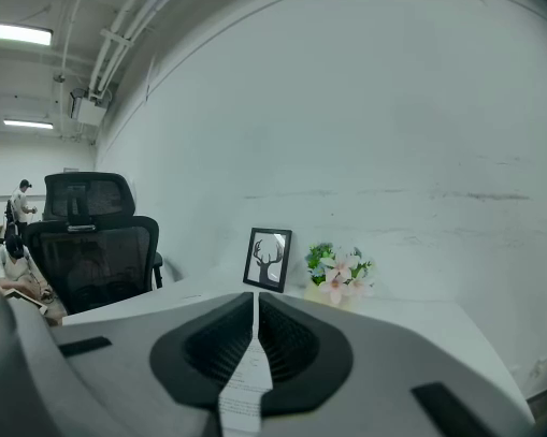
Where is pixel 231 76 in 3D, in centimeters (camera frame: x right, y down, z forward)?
(-19.1, -70.4, 62.3)

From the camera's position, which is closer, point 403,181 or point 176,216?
point 403,181

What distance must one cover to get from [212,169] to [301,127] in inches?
17.15

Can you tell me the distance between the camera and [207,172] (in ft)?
2.340

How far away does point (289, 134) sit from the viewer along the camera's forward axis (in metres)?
0.527

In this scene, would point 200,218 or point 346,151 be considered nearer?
point 346,151

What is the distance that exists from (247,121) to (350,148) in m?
0.416

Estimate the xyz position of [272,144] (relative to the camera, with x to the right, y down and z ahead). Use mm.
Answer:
(0, -270, 558)

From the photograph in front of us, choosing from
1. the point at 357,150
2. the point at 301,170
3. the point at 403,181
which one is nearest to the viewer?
the point at 403,181

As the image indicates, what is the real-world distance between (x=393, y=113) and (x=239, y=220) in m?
0.650

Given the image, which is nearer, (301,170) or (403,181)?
(403,181)

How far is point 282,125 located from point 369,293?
1.876 ft

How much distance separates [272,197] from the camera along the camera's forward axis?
570mm

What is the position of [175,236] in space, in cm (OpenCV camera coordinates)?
(-58.0, 11.4, 86.2)

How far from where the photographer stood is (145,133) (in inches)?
41.50

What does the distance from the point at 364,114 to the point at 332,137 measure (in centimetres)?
12.7

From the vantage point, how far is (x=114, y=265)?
1.420ft

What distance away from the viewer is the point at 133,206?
46.8 cm

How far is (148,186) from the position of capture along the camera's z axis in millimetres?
1023

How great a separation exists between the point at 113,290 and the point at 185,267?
15.91 inches

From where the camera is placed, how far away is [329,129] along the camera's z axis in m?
0.468

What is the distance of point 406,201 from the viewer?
0.389 m

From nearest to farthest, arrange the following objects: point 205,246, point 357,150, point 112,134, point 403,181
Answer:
point 403,181 < point 357,150 < point 205,246 < point 112,134
